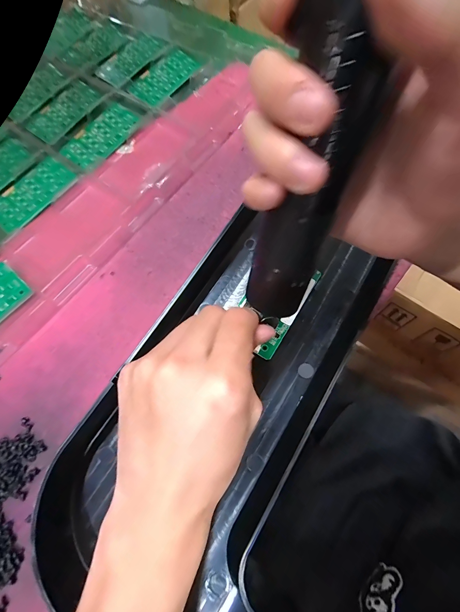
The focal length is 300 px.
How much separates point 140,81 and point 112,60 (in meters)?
0.07

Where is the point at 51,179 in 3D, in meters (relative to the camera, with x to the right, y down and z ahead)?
(-0.198, -0.140, 0.329)

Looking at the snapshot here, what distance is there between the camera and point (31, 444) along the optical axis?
23.6 cm

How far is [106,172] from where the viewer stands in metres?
0.34

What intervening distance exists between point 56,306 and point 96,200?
0.12 metres

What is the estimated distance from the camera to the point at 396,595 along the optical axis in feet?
0.77

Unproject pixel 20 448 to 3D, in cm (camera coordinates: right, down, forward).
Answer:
(-16.4, 11.2, 23.3)

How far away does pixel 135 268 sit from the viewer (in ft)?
0.96

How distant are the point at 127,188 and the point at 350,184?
26.6 centimetres

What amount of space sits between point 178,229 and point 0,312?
0.599ft

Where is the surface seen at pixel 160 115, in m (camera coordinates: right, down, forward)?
(-0.083, -0.229, 0.357)

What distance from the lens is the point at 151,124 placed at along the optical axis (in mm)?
357

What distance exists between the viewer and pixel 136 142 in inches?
13.89

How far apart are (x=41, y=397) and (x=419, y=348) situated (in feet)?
2.17

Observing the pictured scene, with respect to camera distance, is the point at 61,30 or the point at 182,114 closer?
the point at 182,114

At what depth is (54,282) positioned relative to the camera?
28.6 cm

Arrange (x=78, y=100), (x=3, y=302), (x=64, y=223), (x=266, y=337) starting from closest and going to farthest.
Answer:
(x=266, y=337), (x=3, y=302), (x=64, y=223), (x=78, y=100)

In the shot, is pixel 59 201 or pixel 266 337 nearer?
pixel 266 337

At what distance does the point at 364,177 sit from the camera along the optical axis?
144mm

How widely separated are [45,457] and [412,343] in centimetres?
65.2

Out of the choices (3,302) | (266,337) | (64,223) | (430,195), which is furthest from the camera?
(64,223)

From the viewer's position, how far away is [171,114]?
0.36 meters

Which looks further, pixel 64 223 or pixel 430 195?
pixel 64 223
